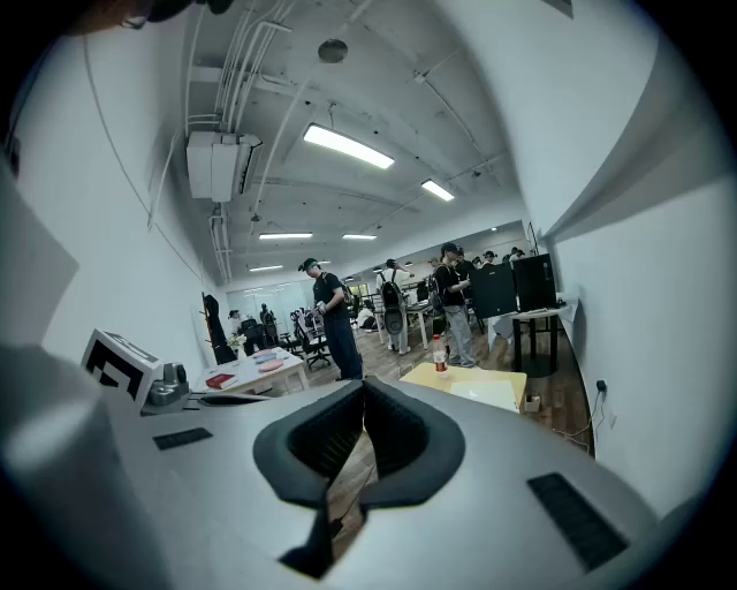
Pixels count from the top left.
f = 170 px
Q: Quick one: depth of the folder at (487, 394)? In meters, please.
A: It's roughly 0.504 m from the lens.
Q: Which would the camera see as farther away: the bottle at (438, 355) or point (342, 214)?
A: Point (342, 214), it's more distant.
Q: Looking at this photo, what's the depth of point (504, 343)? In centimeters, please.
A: Roughly 212.5 cm from the viewpoint.
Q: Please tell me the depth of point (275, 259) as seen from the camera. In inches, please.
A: 218.4 in from the camera.
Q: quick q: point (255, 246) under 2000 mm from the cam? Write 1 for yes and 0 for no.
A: 0
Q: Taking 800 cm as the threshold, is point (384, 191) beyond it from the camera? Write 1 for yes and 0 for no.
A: 0
